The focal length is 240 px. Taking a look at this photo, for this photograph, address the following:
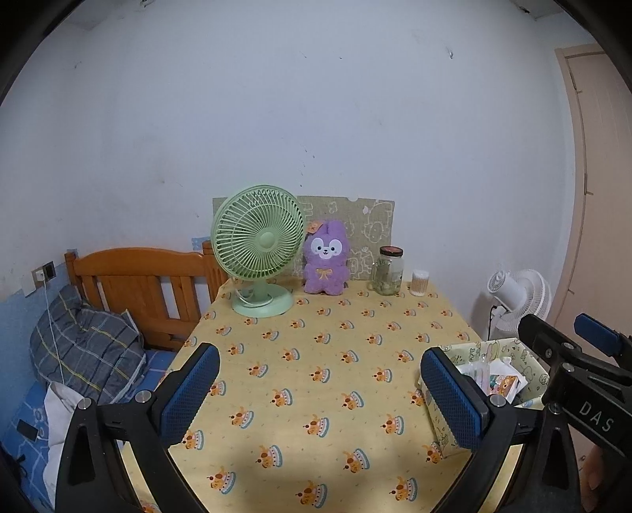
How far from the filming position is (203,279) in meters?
0.802

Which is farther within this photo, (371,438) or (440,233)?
(440,233)

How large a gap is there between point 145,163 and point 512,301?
140.9 centimetres

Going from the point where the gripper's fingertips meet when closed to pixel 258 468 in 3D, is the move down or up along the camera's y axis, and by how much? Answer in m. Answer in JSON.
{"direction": "down", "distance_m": 0.218}

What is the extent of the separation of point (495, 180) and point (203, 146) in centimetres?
104.7

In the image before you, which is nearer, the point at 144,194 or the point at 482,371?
the point at 482,371

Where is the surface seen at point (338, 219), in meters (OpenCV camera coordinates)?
(0.062, -0.179, 0.754)

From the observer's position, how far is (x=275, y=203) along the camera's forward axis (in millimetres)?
487

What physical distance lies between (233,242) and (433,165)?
666mm

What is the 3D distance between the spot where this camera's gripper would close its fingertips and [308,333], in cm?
42.3

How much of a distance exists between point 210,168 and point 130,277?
0.552 metres

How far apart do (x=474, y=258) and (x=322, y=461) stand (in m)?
0.876

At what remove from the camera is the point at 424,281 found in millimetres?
705

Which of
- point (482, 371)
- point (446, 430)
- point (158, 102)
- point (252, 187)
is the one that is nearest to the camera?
point (446, 430)

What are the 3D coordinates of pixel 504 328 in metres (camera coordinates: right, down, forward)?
(0.691, 0.195, 0.694)

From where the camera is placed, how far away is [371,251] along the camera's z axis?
0.794m

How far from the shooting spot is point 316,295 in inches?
28.18

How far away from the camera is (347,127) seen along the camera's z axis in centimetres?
64.4

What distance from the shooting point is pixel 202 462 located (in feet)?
0.747

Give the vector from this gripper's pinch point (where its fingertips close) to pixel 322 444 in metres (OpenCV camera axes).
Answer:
(0.006, 0.202, 0.152)

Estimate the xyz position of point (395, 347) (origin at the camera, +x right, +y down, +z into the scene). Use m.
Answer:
(0.167, 0.155, 0.493)

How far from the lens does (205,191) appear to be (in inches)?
27.57

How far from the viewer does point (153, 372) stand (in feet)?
2.336

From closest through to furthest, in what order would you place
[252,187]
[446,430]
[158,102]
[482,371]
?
[446,430]
[482,371]
[252,187]
[158,102]

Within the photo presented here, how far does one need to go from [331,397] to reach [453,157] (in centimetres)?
80.9

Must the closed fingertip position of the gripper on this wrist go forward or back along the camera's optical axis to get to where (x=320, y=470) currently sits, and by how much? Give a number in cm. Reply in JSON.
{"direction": "forward", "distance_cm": 11.0}

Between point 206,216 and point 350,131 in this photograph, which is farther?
point 206,216
